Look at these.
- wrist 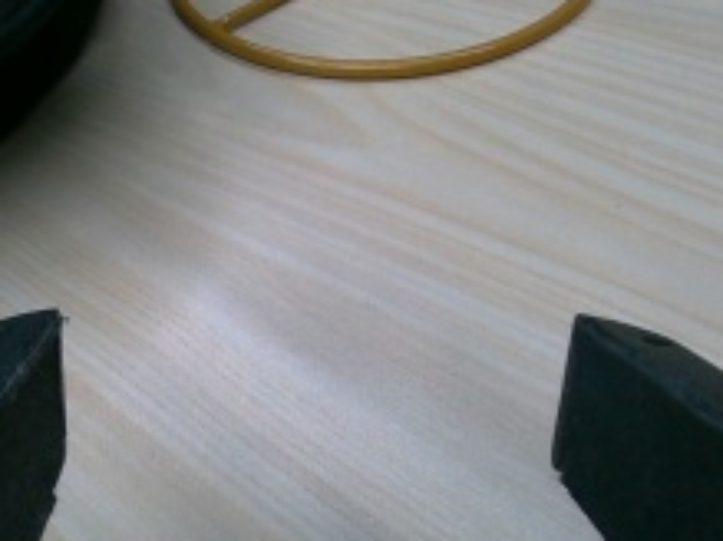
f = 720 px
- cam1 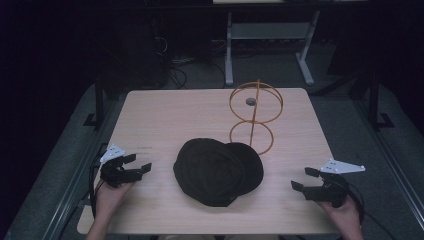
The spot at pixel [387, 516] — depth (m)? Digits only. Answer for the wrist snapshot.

0.142

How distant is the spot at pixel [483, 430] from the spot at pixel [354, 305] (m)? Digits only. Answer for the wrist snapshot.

0.042

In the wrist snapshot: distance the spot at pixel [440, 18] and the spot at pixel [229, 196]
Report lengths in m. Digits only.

0.102

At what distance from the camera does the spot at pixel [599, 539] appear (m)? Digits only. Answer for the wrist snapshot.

0.141

